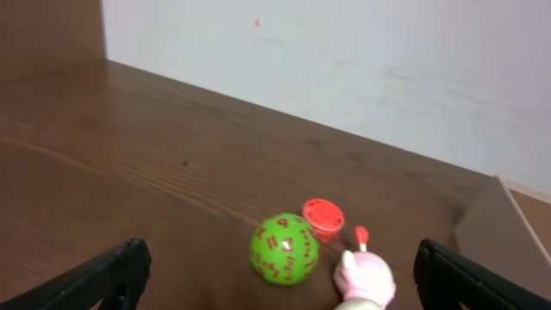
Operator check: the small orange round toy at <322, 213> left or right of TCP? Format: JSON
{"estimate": "right"}
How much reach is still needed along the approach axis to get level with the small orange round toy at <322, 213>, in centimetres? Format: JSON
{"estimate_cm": 20.2}
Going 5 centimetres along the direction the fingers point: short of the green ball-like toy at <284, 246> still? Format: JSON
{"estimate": true}
